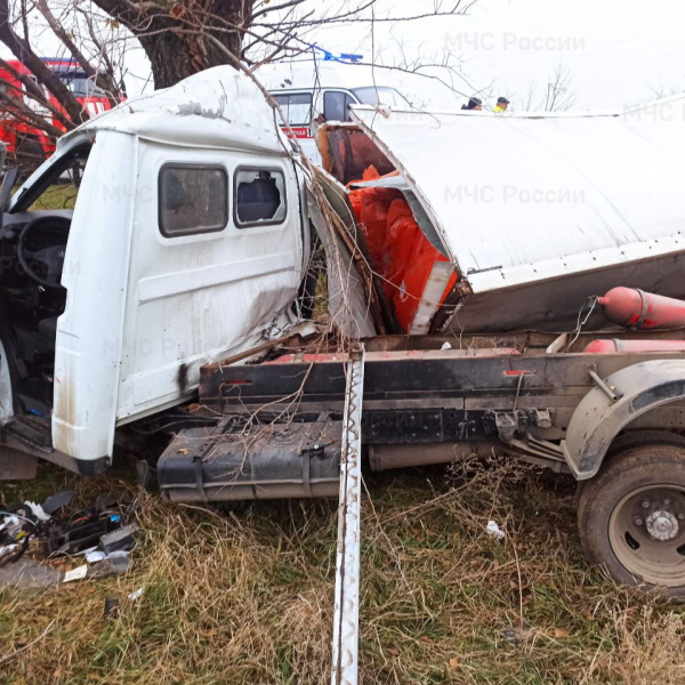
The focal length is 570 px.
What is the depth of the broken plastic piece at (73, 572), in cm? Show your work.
Opposite edges: (62, 579), (88, 570)
Actual size ≈ 13.8 cm
Apparent size = √((88 − 62)² + (579 − 570)²) = 28 px
Distance = focal length × actual size / apparent size = 570 × 13.8 / 28 = 280.9 cm
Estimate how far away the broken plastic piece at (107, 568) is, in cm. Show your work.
Opposite edges: (88, 570), (132, 563)
Actual size ≈ 23.4 cm
Apparent size = √((132 − 88)² + (570 − 563)²) = 45 px
Distance = focal length × actual size / apparent size = 570 × 23.4 / 45 = 296.4 cm
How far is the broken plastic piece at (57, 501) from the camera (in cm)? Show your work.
Opposite edges: (44, 511), (73, 491)
Actual size ≈ 21.7 cm
Apparent size = √((73 − 44)² + (511 − 491)²) = 35 px
Distance = focal length × actual size / apparent size = 570 × 21.7 / 35 = 353.4 cm
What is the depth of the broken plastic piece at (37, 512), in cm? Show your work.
Opposite edges: (28, 500), (47, 521)
Actual size ≈ 16.8 cm
Apparent size = √((47 − 28)² + (521 − 500)²) = 28 px
Distance = focal length × actual size / apparent size = 570 × 16.8 / 28 = 342.0 cm
